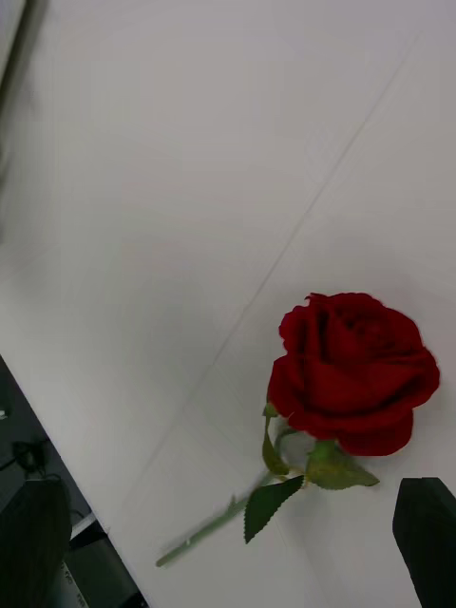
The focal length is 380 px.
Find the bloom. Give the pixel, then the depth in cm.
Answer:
(352, 370), 18.5 cm

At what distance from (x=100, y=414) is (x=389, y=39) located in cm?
40.0

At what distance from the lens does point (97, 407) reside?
0.397m

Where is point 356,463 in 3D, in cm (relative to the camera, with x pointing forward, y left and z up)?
(23.8, -8.6, -10.1)

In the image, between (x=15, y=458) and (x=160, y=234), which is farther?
(x=15, y=458)

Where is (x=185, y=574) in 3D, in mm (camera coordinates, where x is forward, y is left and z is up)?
(326, 33, -238)

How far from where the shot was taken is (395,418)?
0.182 m

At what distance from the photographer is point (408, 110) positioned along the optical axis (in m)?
0.223

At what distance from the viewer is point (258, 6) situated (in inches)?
11.10

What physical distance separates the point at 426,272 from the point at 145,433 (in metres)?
0.275

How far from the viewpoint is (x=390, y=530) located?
9.01 inches

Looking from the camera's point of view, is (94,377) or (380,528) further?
(94,377)

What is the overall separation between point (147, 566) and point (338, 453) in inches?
9.62

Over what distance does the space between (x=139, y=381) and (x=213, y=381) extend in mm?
90

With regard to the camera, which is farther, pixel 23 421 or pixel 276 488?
pixel 23 421

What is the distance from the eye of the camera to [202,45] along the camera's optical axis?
313mm

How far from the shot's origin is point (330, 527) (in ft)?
0.824

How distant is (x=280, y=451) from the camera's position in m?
0.271
